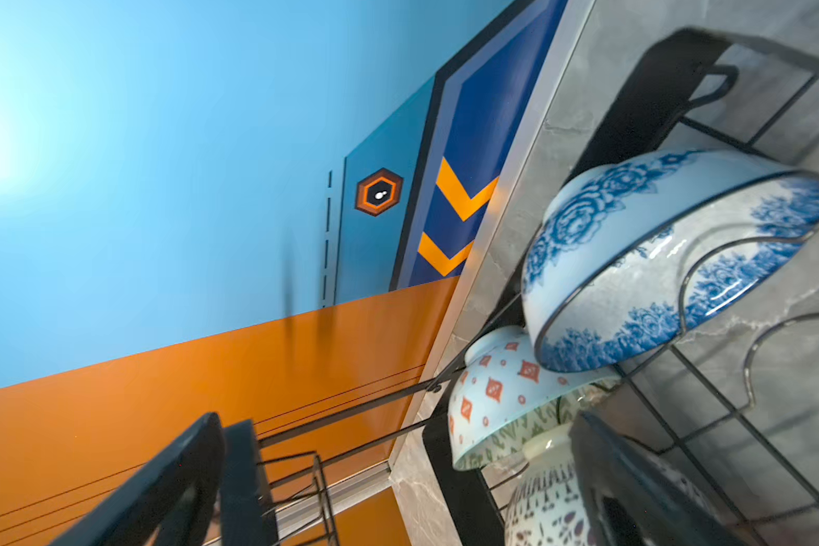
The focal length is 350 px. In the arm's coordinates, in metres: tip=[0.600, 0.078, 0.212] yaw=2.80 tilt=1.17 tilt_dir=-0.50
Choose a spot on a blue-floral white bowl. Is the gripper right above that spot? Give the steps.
Blue-floral white bowl: pixel (636, 218)
Going straight down, the gripper lands at: (750, 292)
Offset right in the image: about -0.001 m
Offset up in the image: about 0.045 m
Image right, in the arm's axes = (cos(yaw), sin(yaw)) = (cos(2.80), sin(2.80)) = (-0.942, 0.335)
Image up, in the arm's axes = (-sin(yaw), cos(yaw)) = (-0.335, -0.942)
Move = offset right * image right + offset up * image up = -0.001 * (-0.942, 0.335) + 0.045 * (-0.335, -0.942) = (-0.014, -0.043) m
Goal = tip + move = (0.600, 0.078) + (-0.014, -0.043) = (0.586, 0.035) m
Length of the move = sqrt((-0.014)^2 + (-0.043)^2) = 0.045 m
Lined up (within 0.02 m)? 0.045 >= 0.02, so no
